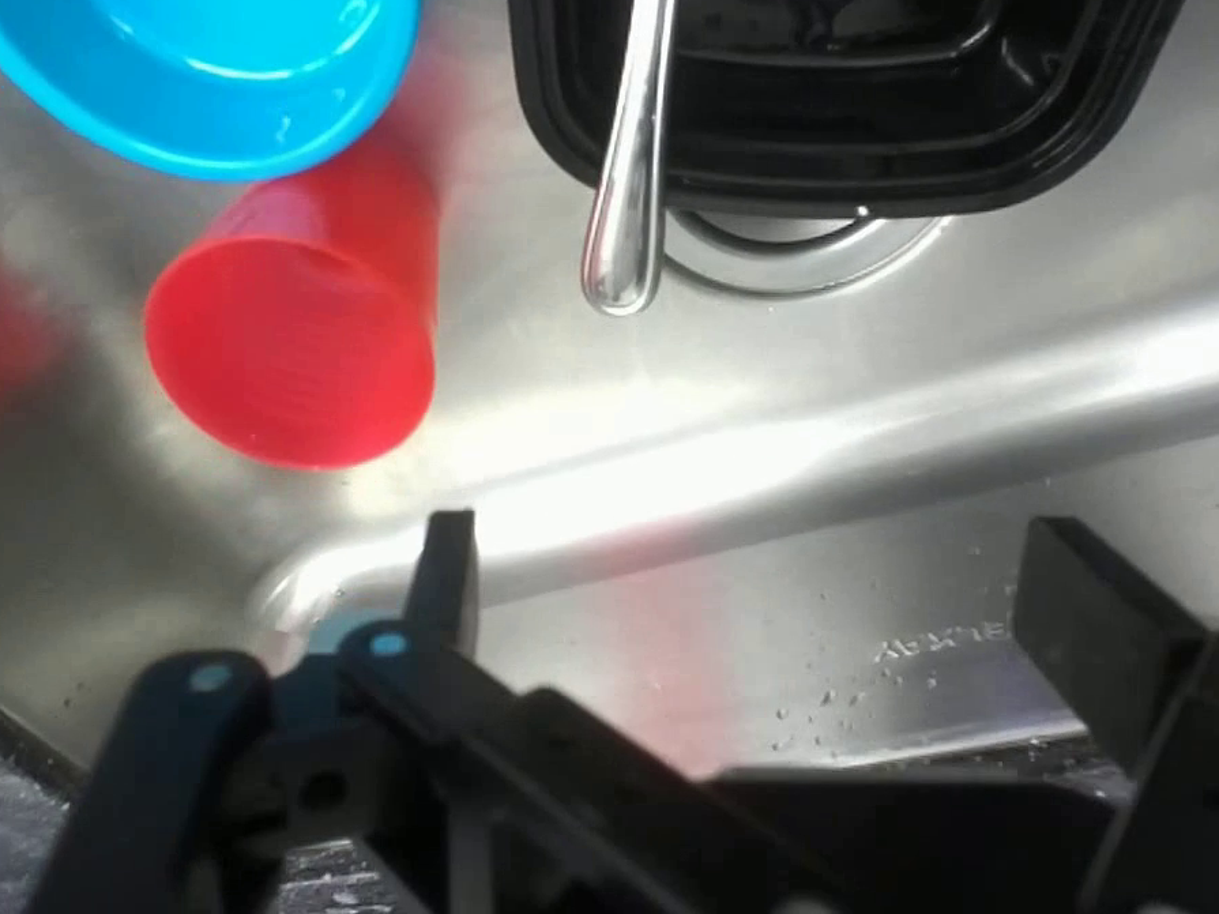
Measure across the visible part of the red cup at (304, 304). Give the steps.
True size ~ 7.9 cm
Opposite edges: (250, 190), (375, 455)
Size in pixels = sqrt((375 - 250)**2 + (455 - 190)**2) = 293 px
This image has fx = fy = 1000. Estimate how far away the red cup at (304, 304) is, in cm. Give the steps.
Distance from the camera = focal length * true size / size in pixels = 1000 * 7.9 / 293 = 27.0 cm
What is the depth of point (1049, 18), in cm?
24.4
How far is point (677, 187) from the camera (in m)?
0.257
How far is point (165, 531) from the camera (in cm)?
38.6
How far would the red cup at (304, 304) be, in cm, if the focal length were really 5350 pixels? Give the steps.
Distance from the camera = focal length * true size / size in pixels = 5350 * 7.9 / 293 = 144.2 cm
